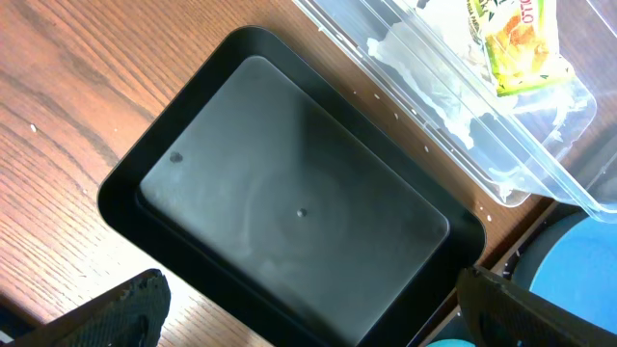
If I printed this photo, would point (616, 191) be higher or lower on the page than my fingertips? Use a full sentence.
Point (616, 191) is higher in the photo.
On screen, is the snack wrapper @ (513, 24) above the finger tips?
Yes.
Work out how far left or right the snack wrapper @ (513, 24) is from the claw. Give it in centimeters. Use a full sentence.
The lateral move that lines the hand up with the snack wrapper @ (513, 24) is 15.7 cm to the right.
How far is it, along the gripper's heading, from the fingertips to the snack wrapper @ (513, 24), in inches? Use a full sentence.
The axial distance from the jaws to the snack wrapper @ (513, 24) is 7.7 in.
